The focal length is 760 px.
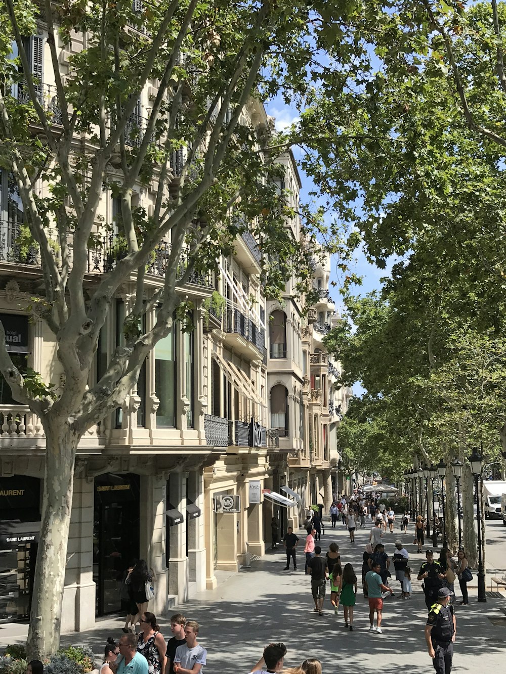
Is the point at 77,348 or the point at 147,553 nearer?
the point at 77,348

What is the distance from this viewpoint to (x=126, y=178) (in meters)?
11.6

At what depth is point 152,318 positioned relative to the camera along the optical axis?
66.0ft

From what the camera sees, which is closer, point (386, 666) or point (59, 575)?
point (59, 575)

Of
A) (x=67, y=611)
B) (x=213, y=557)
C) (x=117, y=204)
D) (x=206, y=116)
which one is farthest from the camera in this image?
(x=213, y=557)

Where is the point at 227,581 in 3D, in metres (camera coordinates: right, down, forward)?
(-0.87, 8.38, 26.14)

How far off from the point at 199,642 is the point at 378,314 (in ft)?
80.8

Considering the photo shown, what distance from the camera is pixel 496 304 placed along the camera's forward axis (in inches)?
735

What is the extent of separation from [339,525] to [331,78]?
52431 millimetres

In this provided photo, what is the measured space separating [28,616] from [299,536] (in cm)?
2921

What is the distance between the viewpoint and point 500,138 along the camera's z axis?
14711 mm

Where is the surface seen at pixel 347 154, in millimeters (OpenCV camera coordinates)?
(1656, -3206, 13414)

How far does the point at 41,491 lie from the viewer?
58.9ft

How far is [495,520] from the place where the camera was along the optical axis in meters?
69.2

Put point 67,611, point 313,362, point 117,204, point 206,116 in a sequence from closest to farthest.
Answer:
point 206,116
point 67,611
point 117,204
point 313,362

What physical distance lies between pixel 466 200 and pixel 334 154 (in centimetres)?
399

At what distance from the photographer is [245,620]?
61.6 ft

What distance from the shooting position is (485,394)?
2561 centimetres

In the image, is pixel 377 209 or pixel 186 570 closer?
pixel 377 209

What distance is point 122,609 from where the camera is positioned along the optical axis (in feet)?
64.7

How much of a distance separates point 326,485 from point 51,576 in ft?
226

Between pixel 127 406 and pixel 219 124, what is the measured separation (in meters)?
8.94

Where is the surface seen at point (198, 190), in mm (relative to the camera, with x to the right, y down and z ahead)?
(-828, -2214, 11531)
